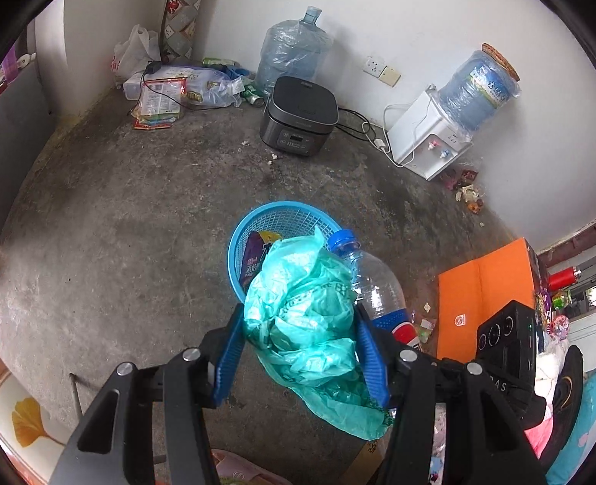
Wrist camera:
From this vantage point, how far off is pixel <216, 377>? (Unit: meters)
About 0.065 m.

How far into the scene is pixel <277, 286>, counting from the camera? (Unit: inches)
About 4.0 in.

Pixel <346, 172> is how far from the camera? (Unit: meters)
About 0.893 m.

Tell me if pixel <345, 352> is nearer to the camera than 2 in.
No.

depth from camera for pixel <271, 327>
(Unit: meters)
About 0.095 m.

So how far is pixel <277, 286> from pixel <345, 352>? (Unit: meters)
About 0.040 m.

